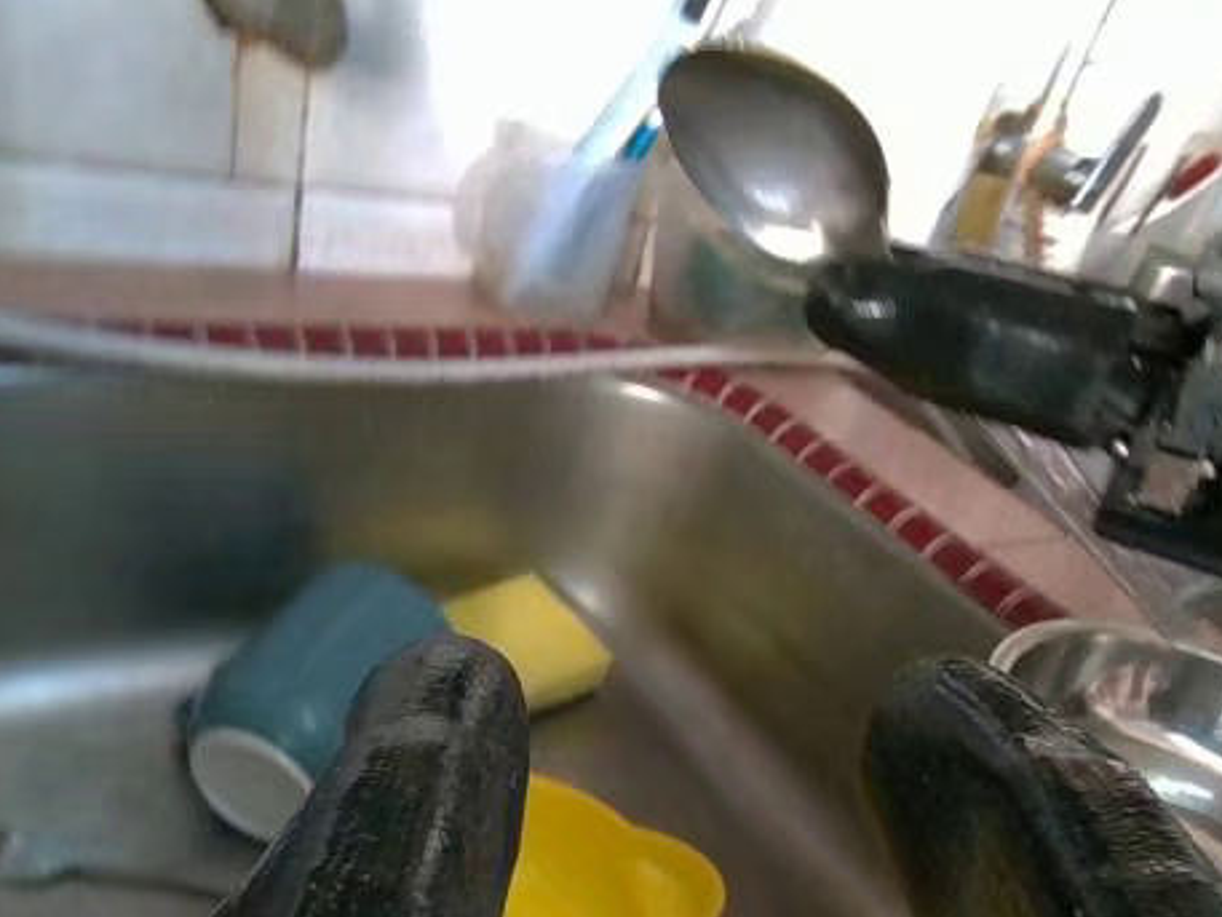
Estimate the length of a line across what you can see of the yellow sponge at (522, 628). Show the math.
Actual size ≈ 7.0 cm
Edge pixels: (485, 589), (584, 694)
Size in pixels = √((584 - 485)² + (694 - 589)²) = 144 px
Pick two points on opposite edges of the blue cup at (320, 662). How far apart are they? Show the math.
Actual size ≈ 11.0 cm
Edge pixels: (206, 801), (395, 572)
Size in pixels = √((395 - 206)² + (801 - 572)²) = 297 px
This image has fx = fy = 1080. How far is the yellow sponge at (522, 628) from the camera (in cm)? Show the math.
Distance from the camera = focal length · actual size / size in pixels = 1080 · 7.0 / 144 = 52.5 cm
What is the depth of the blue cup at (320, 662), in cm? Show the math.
Distance from the camera = focal length · actual size / size in pixels = 1080 · 11.0 / 297 = 40.0 cm
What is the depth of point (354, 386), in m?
0.430
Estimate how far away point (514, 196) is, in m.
0.471
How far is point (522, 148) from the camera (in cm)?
46.5
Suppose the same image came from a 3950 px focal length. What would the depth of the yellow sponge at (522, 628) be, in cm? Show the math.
Distance from the camera = focal length · actual size / size in pixels = 3950 · 7.0 / 144 = 192.0 cm
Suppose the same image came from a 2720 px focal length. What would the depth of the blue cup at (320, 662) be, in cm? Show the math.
Distance from the camera = focal length · actual size / size in pixels = 2720 · 11.0 / 297 = 100.7 cm
